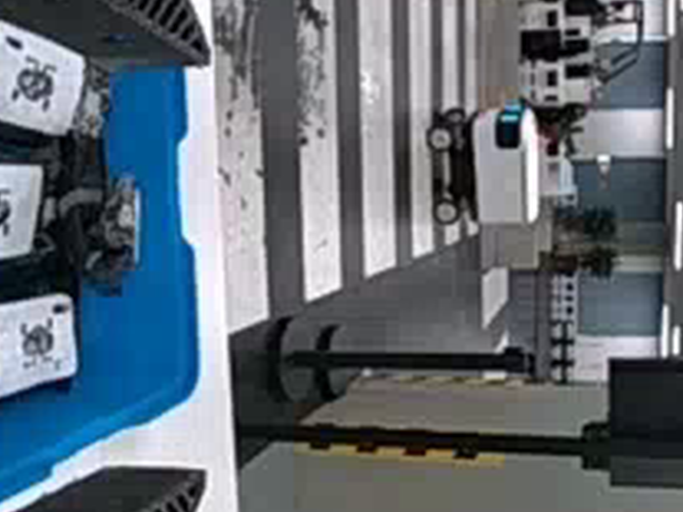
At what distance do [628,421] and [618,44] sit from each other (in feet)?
31.861

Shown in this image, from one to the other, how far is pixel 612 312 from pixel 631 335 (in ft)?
1.487

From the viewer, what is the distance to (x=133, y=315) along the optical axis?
584mm

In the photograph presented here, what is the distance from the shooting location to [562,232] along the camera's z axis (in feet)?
33.944

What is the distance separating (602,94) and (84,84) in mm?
10492

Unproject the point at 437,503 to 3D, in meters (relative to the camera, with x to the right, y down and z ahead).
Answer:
(0.358, 0.922, 2.619)

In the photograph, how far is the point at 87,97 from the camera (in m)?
0.514

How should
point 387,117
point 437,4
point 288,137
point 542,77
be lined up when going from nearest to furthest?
point 288,137 → point 387,117 → point 437,4 → point 542,77

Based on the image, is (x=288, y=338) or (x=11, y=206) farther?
(x=288, y=338)

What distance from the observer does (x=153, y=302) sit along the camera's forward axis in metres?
0.580

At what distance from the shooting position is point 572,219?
405.30 inches

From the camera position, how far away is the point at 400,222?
4.222 metres

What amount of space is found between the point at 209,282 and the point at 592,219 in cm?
1016.5

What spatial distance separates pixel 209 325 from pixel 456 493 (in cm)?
207.6

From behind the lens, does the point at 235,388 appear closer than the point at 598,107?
Yes

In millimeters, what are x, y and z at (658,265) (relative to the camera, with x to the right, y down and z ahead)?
(4633, 140, 9877)

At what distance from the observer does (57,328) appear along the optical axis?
0.501m

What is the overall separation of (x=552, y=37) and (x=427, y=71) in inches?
205.69

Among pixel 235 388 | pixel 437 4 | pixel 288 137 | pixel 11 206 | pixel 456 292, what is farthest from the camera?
pixel 456 292

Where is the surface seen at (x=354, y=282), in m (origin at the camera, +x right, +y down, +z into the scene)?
(0.075, 0.126, 3.444)

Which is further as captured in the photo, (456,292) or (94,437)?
(456,292)

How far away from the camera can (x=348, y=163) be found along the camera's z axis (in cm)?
336.4

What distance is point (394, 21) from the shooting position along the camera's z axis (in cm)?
400.9
